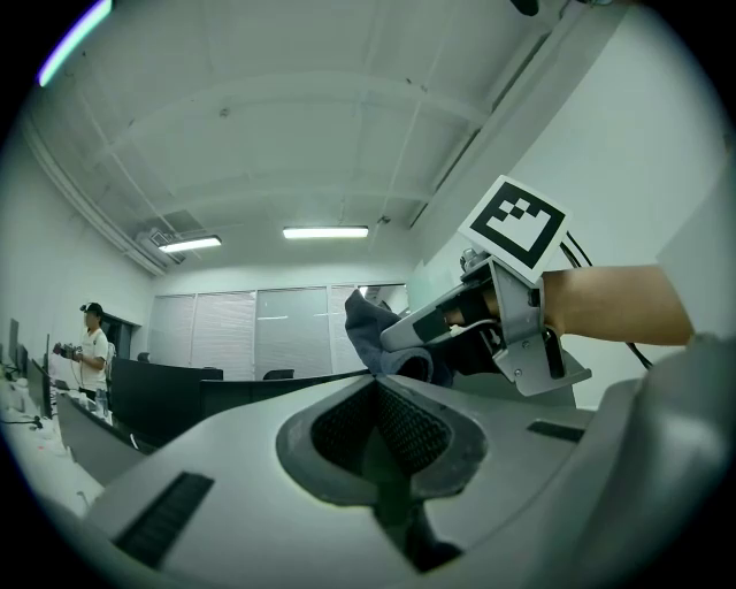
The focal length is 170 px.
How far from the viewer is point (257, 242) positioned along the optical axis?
2.83 m

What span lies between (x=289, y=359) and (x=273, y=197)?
8.329ft

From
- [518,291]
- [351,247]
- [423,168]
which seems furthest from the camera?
[351,247]

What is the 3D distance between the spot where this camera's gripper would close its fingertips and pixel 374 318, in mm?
89

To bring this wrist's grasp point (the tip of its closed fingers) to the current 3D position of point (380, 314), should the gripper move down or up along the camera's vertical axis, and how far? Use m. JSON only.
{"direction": "up", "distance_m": 0.025}

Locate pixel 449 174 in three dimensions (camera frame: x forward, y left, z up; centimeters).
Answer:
(224.5, -120.1, 178.4)

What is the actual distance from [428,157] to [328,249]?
88.26 inches

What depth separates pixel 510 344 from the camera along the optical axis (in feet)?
0.36

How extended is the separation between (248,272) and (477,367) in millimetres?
3329

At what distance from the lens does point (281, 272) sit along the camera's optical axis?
9.008 feet

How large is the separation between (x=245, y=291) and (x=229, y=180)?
1762 millimetres

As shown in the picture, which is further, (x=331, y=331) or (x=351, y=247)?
(x=351, y=247)

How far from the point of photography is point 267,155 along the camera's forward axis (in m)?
1.73

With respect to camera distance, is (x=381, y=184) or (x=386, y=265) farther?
(x=386, y=265)

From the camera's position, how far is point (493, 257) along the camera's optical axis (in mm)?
110

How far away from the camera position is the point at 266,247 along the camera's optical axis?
2.83 m

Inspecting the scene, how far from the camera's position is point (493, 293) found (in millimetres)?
125

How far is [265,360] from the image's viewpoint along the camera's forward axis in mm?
2208

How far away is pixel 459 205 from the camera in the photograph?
223.8cm

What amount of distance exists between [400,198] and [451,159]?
42.92 inches

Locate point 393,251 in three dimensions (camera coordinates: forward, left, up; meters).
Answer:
(3.350, -0.452, 0.764)

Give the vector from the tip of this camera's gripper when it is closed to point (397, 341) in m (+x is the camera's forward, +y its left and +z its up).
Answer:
(0.057, -0.018, 0.003)

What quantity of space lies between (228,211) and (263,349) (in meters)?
2.42

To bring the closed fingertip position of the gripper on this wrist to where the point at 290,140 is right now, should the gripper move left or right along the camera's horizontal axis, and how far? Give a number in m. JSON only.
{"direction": "left", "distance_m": 0.999}

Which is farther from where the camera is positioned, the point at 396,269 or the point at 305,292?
the point at 396,269

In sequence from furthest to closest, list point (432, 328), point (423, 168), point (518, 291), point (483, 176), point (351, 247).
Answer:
point (351, 247) → point (423, 168) → point (483, 176) → point (432, 328) → point (518, 291)

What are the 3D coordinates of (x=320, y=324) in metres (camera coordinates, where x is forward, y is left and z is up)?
(2.575, 0.777, -0.538)
